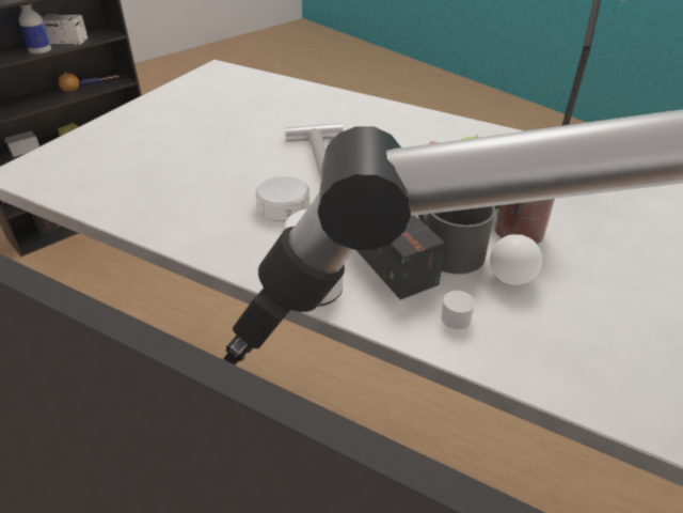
straight-line distance the cylinder at [457, 310] to the ball at [515, 260] (cm)	11.0
the ball at [515, 260] distance from lens (cm)	74.5
further back: the can at [282, 197] or the cylinder at [457, 310]	can
distance camera to the spot at pixel [1, 97] (cm)	201.5
depth at the spot at pixel [539, 214] (cm)	81.4
camera depth of the spot at pixel [337, 229] (cm)	41.7
the spot at pixel [387, 276] distance to camera (cm)	77.5
real distance the can at [282, 197] to the spot at pixel [657, 215] (cm)	59.4
